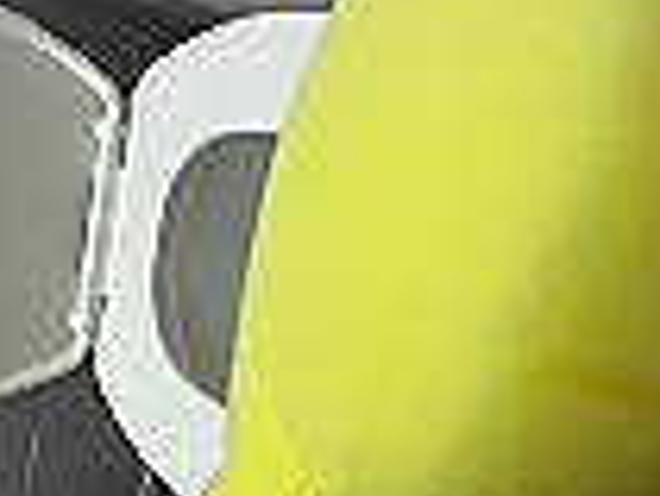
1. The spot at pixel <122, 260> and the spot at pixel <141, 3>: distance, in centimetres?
32
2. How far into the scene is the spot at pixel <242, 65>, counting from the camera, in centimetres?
42
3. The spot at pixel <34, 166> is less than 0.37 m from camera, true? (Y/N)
N
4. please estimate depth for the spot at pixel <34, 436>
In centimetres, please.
83
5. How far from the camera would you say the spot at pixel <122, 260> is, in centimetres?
50
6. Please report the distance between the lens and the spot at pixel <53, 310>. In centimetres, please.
51
